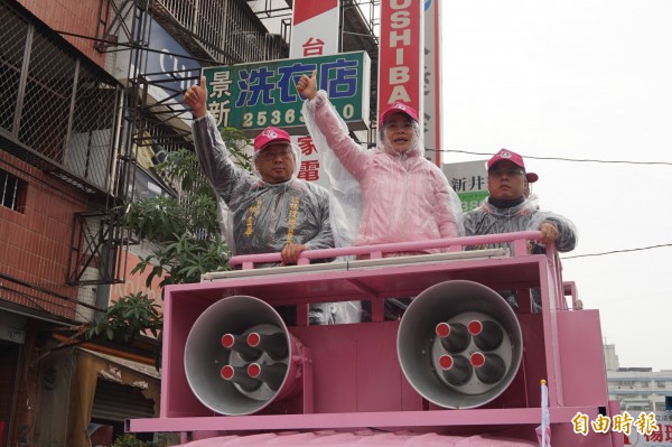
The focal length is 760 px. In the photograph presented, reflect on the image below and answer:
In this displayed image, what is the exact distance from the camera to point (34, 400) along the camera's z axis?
32.5ft

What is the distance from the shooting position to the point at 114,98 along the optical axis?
11.1 meters

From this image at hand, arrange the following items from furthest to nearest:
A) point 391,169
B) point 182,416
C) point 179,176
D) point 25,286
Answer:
point 25,286
point 179,176
point 391,169
point 182,416

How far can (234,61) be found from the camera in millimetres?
13312

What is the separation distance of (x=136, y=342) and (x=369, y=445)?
28.0 feet

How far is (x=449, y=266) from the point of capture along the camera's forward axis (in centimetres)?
337

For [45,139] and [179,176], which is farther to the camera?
[45,139]

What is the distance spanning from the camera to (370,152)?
4.66 meters

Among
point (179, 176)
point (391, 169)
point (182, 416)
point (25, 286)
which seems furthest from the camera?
point (25, 286)

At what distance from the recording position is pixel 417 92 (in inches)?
398

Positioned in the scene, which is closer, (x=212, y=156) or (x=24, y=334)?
(x=212, y=156)

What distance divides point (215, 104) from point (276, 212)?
610 cm

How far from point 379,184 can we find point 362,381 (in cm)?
127

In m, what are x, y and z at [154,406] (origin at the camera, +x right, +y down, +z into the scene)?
(-2.91, 2.92, 12.16)

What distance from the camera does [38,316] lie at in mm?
9406

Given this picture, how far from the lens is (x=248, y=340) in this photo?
12.5 feet

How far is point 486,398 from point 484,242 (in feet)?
2.38

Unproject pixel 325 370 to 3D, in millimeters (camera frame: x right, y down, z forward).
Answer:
(-54, 742, 3848)

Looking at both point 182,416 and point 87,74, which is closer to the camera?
point 182,416

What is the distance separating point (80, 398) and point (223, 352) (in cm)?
678

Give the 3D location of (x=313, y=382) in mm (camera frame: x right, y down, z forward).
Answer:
(-115, 799, 3826)

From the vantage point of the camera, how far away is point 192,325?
13.0 ft

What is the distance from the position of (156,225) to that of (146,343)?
3869 mm
